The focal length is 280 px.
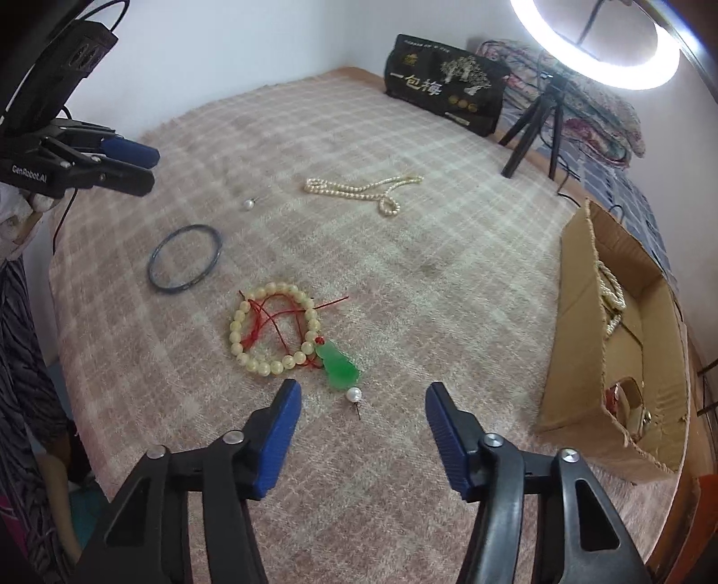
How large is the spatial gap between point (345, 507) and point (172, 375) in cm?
13.0

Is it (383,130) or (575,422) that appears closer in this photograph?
(575,422)

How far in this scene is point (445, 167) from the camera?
29.1 centimetres

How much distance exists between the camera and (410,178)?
0.263 meters

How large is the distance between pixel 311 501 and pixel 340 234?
0.184 metres

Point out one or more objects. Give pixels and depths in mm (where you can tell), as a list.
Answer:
- ring light [597,40]
- cream bead bracelet [269,335]
- cardboard box [579,341]: 143 mm
- rope necklace [612,296]
- green pendant [340,366]: 159 mm
- black gift bag [444,96]: 368 mm

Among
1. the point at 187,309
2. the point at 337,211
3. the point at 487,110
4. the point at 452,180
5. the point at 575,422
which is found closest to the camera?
the point at 575,422

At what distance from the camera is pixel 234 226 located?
0.679ft

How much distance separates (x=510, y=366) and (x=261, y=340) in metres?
0.167

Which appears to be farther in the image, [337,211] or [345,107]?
[345,107]

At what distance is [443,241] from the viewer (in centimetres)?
22.0

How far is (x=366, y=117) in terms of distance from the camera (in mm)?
342

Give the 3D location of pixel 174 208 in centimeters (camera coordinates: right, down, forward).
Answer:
(-18.5, -10.2, 21.4)

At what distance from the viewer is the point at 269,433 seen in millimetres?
78

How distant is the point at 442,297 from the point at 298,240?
4.57 inches

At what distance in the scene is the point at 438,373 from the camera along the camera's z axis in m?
0.165

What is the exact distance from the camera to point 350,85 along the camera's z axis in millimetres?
439

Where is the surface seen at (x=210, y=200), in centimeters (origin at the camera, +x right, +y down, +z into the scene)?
(-14.5, -10.8, 22.2)
